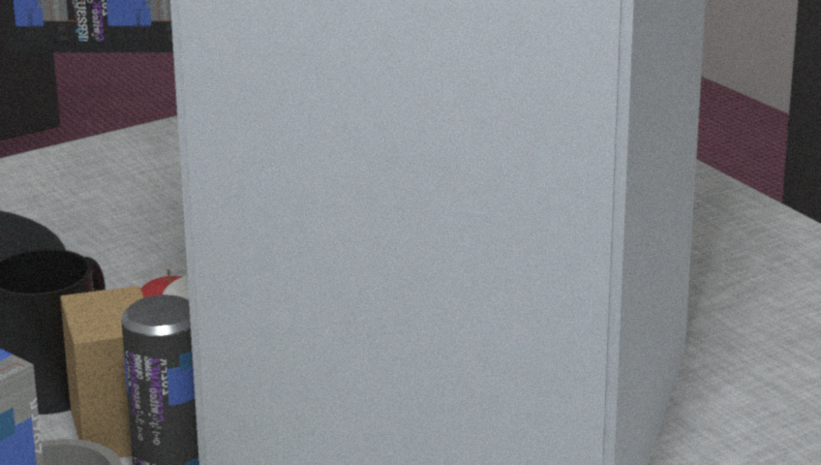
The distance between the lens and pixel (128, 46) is 6.1 ft.
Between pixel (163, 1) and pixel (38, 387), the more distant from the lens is pixel (163, 1).
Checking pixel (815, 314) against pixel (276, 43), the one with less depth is pixel (276, 43).
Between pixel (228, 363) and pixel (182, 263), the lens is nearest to pixel (228, 363).
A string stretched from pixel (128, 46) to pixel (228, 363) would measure 2.0 ft.
